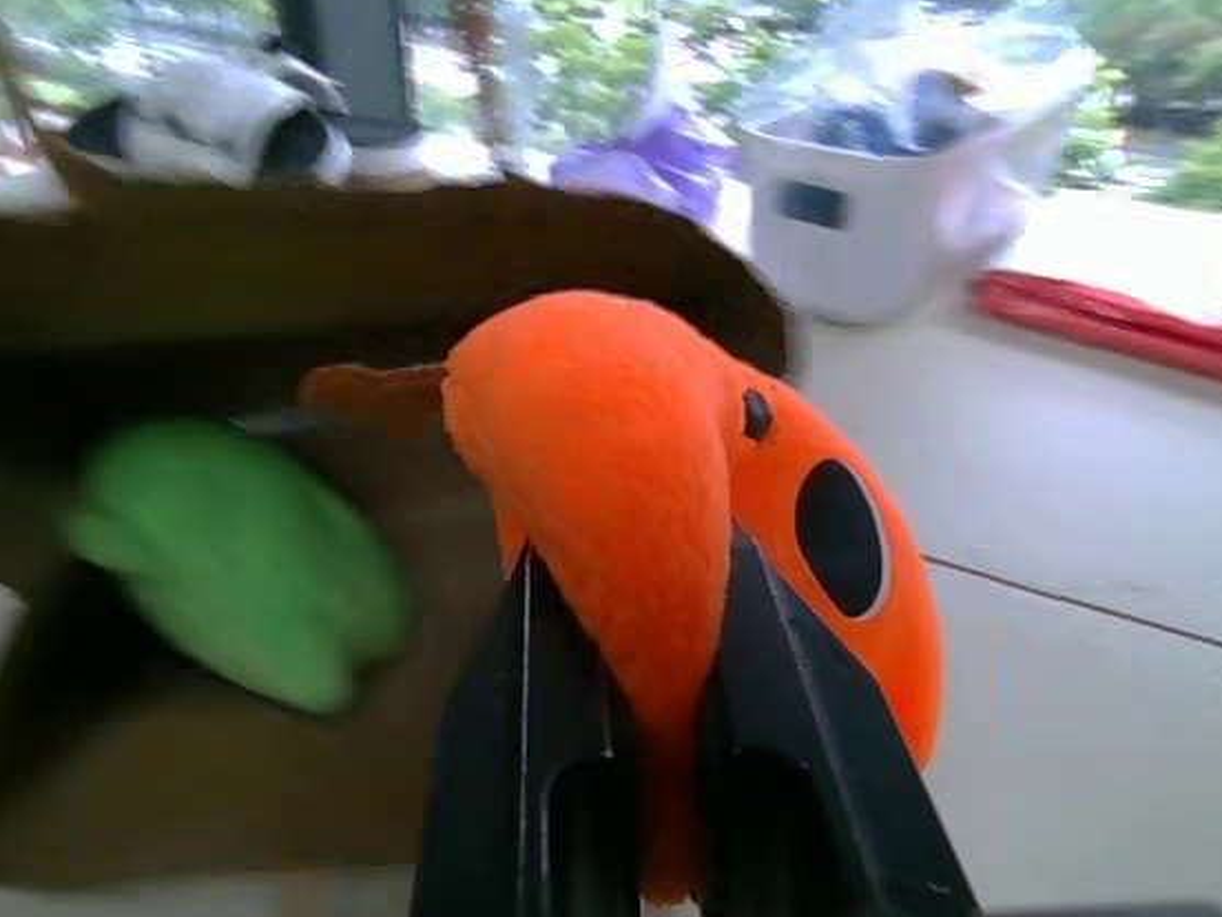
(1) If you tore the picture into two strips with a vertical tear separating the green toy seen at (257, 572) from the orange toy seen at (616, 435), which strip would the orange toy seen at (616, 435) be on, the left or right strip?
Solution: right
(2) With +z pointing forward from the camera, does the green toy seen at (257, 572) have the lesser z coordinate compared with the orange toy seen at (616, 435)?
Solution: no
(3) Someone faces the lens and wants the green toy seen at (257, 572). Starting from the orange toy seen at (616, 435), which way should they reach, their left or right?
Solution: right
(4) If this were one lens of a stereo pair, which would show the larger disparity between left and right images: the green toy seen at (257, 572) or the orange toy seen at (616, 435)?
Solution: the orange toy
